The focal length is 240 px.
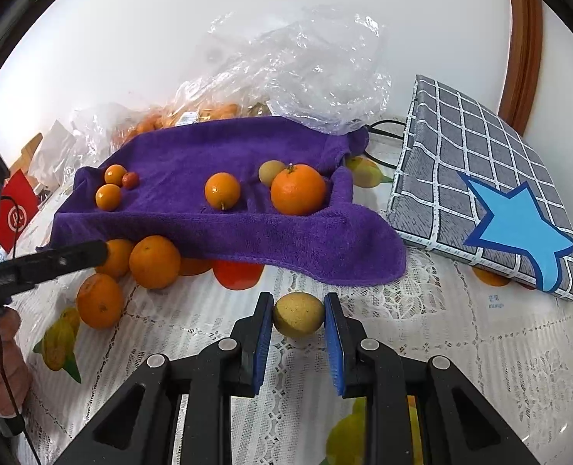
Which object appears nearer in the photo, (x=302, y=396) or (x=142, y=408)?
(x=142, y=408)

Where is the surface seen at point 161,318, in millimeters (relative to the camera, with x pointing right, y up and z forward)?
(-84, -57, 136)

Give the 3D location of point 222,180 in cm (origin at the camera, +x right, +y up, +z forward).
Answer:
(-5.3, 4.3, 19.0)

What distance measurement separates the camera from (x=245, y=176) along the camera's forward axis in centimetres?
23.1

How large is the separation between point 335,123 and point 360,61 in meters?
0.09

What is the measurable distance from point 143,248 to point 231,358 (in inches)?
4.39

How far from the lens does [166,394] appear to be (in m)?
0.06

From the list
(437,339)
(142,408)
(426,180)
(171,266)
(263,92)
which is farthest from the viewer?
(263,92)

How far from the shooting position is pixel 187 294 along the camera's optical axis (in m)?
0.15

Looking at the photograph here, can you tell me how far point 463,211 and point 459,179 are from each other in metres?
0.06

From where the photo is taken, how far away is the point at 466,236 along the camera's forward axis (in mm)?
136

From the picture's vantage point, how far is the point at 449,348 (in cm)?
10.4

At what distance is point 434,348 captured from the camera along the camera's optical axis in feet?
0.35

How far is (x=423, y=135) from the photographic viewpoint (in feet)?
0.69

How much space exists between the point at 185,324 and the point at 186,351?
1.9 cm

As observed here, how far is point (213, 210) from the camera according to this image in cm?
20.3

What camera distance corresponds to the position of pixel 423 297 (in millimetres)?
130

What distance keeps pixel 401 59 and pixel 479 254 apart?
394mm

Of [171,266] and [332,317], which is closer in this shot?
[332,317]

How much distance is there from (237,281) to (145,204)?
0.15 metres

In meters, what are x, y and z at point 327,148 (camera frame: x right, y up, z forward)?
(0.040, 0.082, 0.221)

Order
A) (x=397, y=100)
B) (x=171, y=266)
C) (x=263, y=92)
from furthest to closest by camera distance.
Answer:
1. (x=397, y=100)
2. (x=263, y=92)
3. (x=171, y=266)

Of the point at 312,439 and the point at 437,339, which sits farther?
the point at 437,339
